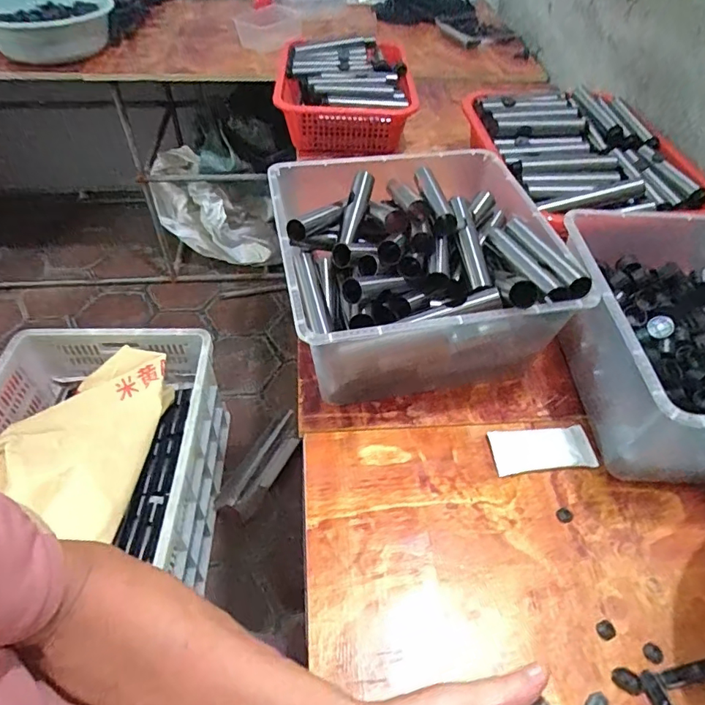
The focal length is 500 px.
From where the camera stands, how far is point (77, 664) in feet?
1.089

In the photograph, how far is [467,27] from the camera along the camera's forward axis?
1316 millimetres

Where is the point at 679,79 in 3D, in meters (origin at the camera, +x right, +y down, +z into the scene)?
(0.525, -0.439, 0.801)

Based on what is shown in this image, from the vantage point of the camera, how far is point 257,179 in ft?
4.689

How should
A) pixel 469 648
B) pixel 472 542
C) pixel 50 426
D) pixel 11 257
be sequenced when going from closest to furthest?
pixel 469 648 < pixel 472 542 < pixel 50 426 < pixel 11 257

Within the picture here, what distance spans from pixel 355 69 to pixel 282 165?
0.495 meters

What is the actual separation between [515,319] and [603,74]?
825mm

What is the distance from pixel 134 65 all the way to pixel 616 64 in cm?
112.0

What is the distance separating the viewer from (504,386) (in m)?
0.592

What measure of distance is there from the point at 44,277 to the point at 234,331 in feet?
2.165

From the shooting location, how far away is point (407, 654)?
1.338 feet

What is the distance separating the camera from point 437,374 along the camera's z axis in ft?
1.830

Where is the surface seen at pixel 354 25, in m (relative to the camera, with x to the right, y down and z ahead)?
(0.005, -0.915, 1.397)

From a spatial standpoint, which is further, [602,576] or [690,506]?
[690,506]

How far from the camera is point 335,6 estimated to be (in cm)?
139.8

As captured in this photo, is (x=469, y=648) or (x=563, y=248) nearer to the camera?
(x=469, y=648)

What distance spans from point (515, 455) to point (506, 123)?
52.9 cm

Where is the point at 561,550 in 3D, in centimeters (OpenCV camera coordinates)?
(19.5, 18.5, 46.7)

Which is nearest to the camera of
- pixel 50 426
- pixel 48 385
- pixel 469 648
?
pixel 469 648

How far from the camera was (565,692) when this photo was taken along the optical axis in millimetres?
391

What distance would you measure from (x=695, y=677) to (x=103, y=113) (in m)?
1.939

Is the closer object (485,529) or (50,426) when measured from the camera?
(485,529)

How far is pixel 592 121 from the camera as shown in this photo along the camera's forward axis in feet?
2.567
